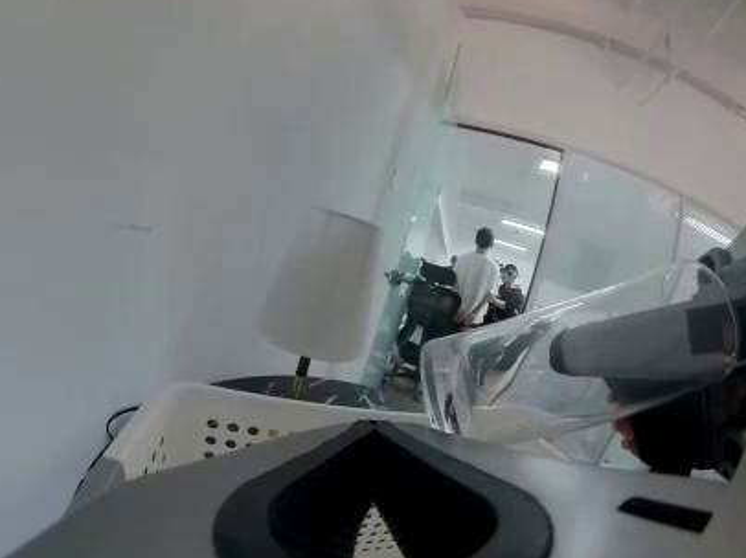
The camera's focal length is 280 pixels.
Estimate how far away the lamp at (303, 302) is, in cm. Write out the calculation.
True span ≈ 12.4 cm
Endpoints: (267, 298), (367, 310)
Apparent span = √((367 − 267)² + (310 − 298)²) = 101 px
Distance from the camera = focal length × true span ÷ apparent span = 280 × 12.4 ÷ 101 = 34.4 cm
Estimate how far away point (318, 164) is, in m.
0.669
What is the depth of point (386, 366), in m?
2.362
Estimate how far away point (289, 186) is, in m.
0.590
